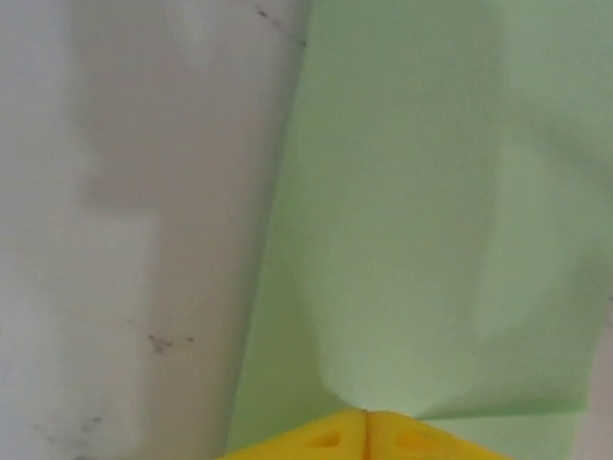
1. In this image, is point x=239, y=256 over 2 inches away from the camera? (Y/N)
Y
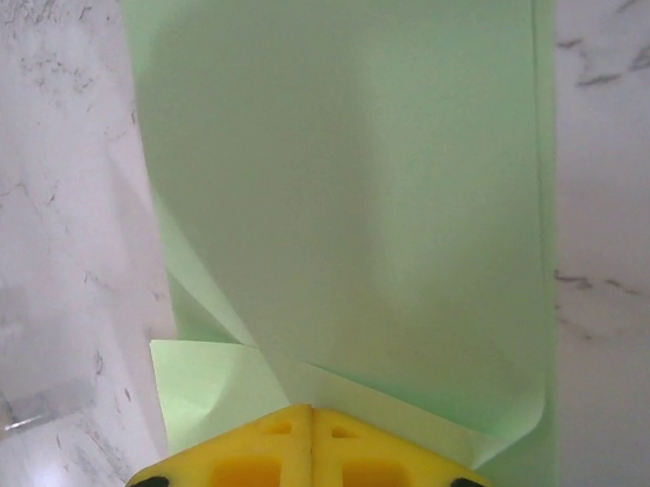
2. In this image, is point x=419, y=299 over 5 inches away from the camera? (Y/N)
N
